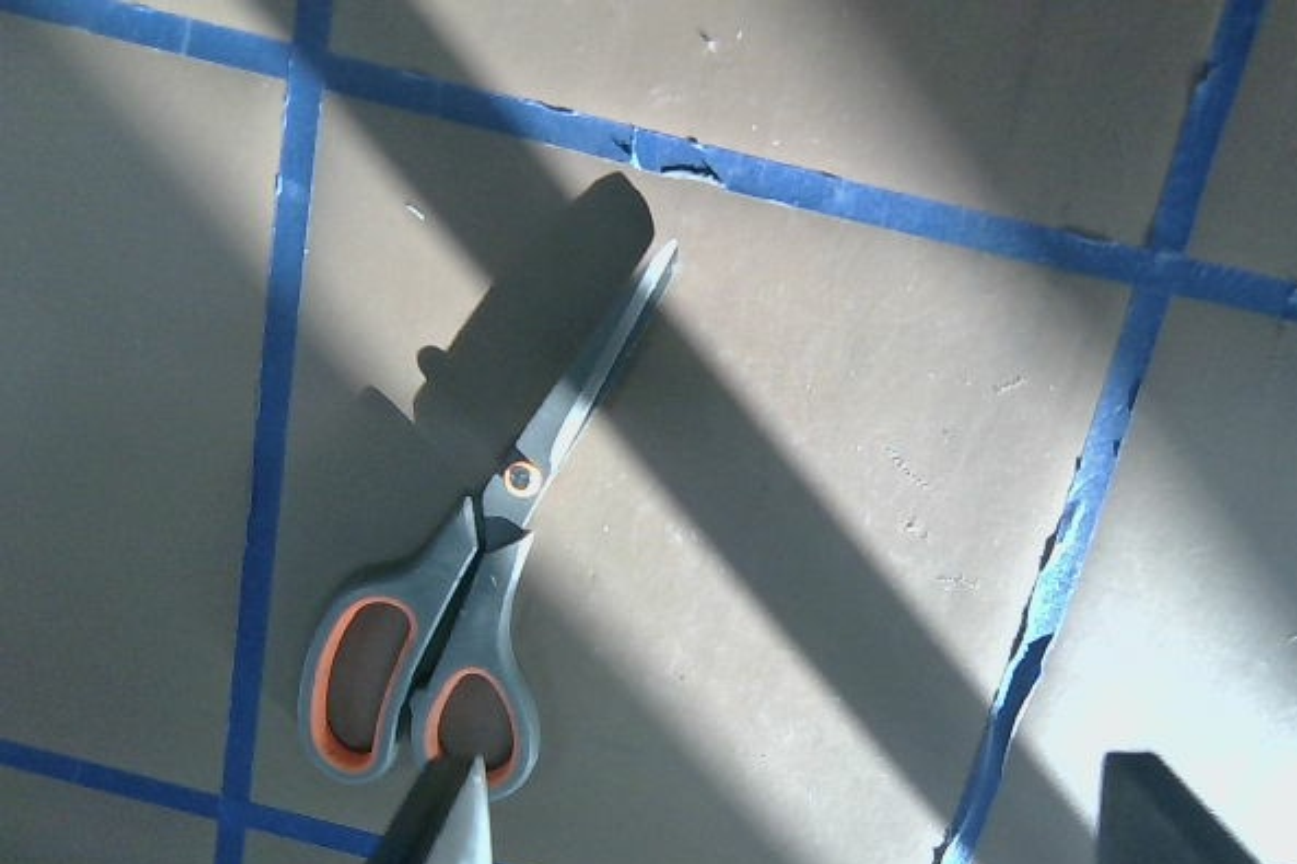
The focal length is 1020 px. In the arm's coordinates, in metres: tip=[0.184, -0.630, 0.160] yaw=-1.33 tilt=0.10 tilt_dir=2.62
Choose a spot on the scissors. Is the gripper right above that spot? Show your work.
Scissors: pixel (416, 635)
Where the gripper would land: (803, 516)
Gap right in the picture ≈ -0.115 m
Gap up in the picture ≈ -0.035 m
Picture right, in the arm's axes = (cos(yaw), sin(yaw)) = (cos(-1.33), sin(-1.33)) = (0.238, -0.971)
Picture up, in the arm's axes = (-sin(yaw), cos(yaw)) = (0.971, 0.238)
Move = gap right * picture right + gap up * picture up = -0.115 * (0.238, -0.971) + (-0.035) * (0.971, 0.238) = (-0.061, 0.103) m
Target = tip + move = (0.184, -0.630) + (-0.061, 0.103) = (0.123, -0.527) m
Distance to move = sqrt((-0.061)^2 + 0.103^2) = 0.120 m
Lined up (within 0.02 m)? 0.120 >= 0.02, so no
